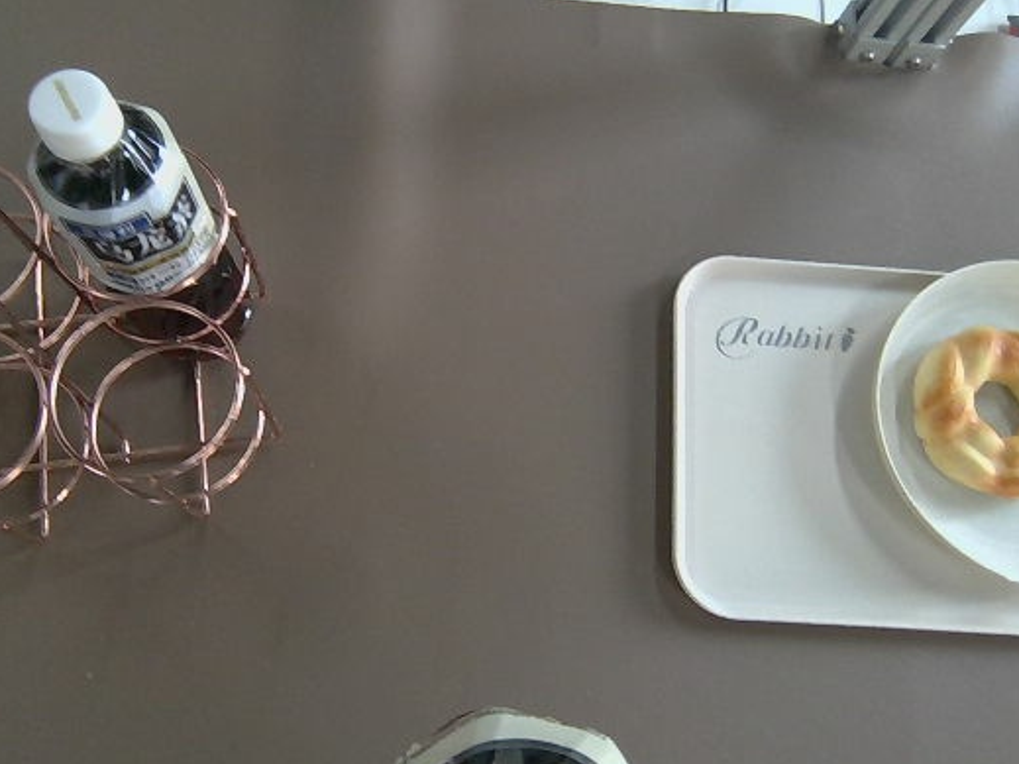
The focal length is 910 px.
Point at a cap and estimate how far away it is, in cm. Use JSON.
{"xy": [75, 110], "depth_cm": 32.7}
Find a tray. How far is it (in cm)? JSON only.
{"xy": [796, 523], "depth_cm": 52.8}
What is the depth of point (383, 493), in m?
0.518
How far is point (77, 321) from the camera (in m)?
0.532
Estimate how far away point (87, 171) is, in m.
0.343
